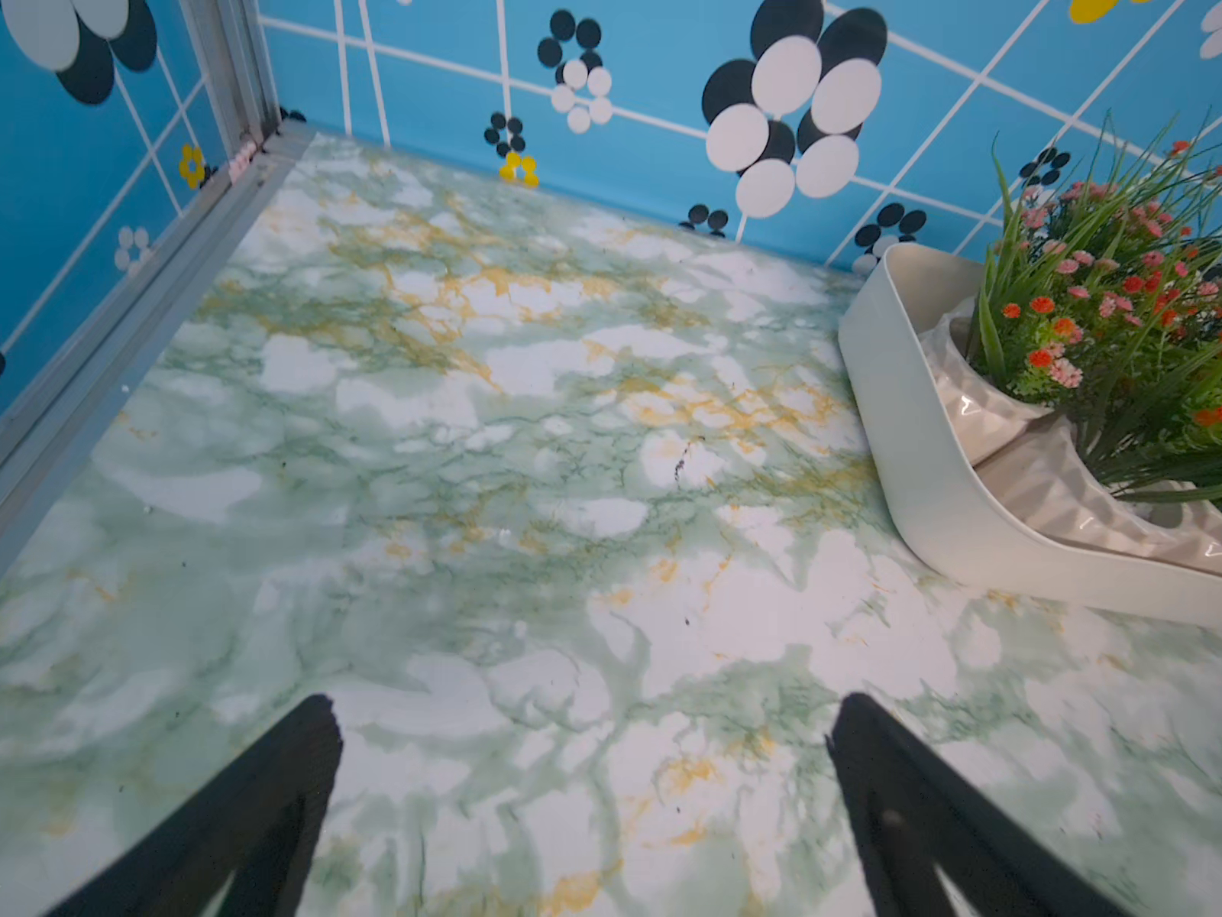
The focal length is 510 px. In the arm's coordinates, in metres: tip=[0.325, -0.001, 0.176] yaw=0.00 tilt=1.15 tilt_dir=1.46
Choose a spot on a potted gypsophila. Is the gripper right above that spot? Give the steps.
Potted gypsophila: at (1129, 326)
Spot straight below the gripper: (483, 799)
Gap right in the image ≈ 0.336 m
Gap up in the image ≈ 0.210 m
Image right, in the arm's axes = (cos(yaw), sin(yaw)) = (cos(0.00), sin(0.00)) = (1.000, 0.000)
Image up, in the arm's axes = (-sin(yaw), cos(yaw)) = (0.000, 1.000)
Move = gap right * image right + gap up * image up = 0.336 * (1.000, 0.000) + 0.210 * (0.000, 1.000) = (0.336, 0.210) m
Goal = tip + move = (0.325, -0.001) + (0.336, 0.210) = (0.661, 0.209) m
Length of the move = sqrt(0.336^2 + 0.210^2) = 0.396 m
Lined up (within 0.02 m)? 0.396 >= 0.02, so no
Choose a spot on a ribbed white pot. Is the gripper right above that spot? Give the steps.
Ribbed white pot: at (992, 418)
Spot straight below the gripper: (483, 799)
Gap right in the image ≈ 0.300 m
Gap up in the image ≈ 0.193 m
Image right, in the arm's axes = (cos(yaw), sin(yaw)) = (cos(0.00), sin(0.00)) = (1.000, 0.000)
Image up, in the arm's axes = (-sin(yaw), cos(yaw)) = (0.000, 1.000)
Move = gap right * image right + gap up * image up = 0.300 * (1.000, 0.000) + 0.193 * (0.000, 1.000) = (0.300, 0.193) m
Goal = tip + move = (0.325, -0.001) + (0.300, 0.193) = (0.625, 0.192) m
Length of the move = sqrt(0.300^2 + 0.193^2) = 0.357 m
Lined up (within 0.02 m)? 0.357 >= 0.02, so no
